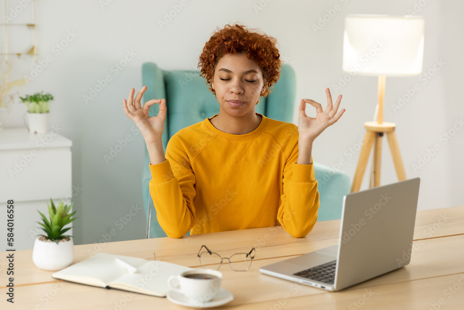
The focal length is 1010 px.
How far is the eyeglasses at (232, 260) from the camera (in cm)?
250.7
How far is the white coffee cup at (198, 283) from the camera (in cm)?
221.8
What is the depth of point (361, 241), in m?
2.375
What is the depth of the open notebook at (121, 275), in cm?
234.9
